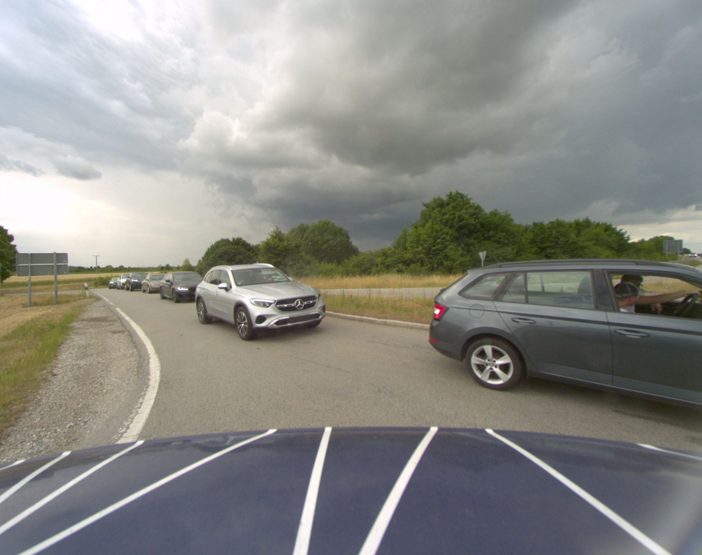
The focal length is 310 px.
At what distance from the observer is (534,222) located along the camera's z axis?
39861mm

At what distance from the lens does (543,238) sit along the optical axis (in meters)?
37.7

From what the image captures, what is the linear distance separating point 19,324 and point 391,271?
2813 cm

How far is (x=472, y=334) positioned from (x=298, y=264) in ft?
103

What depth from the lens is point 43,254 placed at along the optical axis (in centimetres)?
1603

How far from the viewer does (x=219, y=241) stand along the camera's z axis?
59224mm

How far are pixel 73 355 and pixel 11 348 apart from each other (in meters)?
2.44

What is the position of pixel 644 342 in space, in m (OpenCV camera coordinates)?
(2.58, 0.57, 2.97)

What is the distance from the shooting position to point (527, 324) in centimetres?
350

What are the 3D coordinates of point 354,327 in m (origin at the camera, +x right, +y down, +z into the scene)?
(0.07, 1.26, 8.07)

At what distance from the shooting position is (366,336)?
7.13 meters

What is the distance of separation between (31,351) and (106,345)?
133 centimetres

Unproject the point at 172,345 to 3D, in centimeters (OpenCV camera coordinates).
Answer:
(-402, 152, 678)

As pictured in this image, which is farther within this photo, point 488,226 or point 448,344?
point 488,226

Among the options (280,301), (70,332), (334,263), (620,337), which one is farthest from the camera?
(334,263)

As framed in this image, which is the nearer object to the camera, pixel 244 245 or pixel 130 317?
pixel 130 317

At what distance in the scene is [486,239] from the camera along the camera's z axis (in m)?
36.1

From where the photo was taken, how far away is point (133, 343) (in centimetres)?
723

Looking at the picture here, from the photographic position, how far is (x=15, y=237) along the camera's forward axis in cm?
3634

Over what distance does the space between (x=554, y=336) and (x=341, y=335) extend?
4.70m

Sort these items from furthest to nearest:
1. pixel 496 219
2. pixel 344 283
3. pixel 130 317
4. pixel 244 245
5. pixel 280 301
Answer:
pixel 244 245, pixel 496 219, pixel 344 283, pixel 130 317, pixel 280 301

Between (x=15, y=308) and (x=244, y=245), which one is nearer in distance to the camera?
(x=15, y=308)

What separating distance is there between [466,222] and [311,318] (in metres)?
31.1
